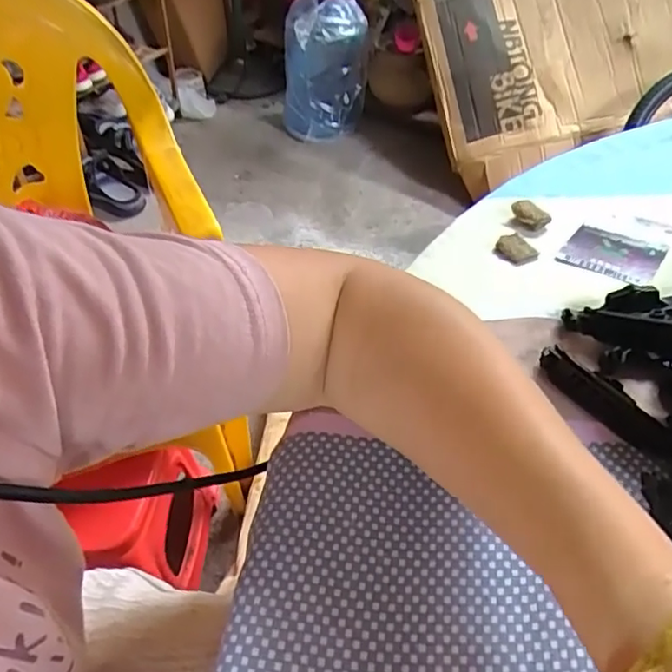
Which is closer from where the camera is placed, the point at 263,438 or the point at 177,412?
the point at 177,412

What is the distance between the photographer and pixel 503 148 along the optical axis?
188.8 cm

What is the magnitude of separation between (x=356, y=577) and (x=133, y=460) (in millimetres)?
649

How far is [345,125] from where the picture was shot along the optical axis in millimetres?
2461

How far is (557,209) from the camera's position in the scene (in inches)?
17.95

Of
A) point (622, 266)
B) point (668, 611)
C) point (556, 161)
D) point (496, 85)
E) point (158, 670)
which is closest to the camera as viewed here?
point (668, 611)

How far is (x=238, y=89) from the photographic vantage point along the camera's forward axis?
107.19 inches

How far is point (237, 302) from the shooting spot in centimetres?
25.8

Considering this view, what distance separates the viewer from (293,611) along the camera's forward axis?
0.25 metres

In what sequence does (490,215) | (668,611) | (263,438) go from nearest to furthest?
(668,611)
(490,215)
(263,438)

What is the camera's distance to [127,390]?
0.23 metres

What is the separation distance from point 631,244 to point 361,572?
12.20 inches

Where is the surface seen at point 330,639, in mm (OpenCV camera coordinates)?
(-2, 125, 246)

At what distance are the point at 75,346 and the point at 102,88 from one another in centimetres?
212.6

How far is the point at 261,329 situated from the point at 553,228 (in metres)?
0.28

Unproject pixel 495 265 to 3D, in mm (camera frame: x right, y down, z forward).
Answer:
(114, -51, 426)

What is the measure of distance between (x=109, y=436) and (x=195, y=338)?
0.179ft

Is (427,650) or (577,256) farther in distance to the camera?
(577,256)

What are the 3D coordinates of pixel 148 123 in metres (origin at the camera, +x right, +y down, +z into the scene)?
(-0.287, -0.326, 0.914)

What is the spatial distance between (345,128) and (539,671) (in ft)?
8.06

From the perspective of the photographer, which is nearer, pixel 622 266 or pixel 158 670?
pixel 158 670

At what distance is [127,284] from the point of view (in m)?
0.23

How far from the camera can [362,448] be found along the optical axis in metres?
0.30
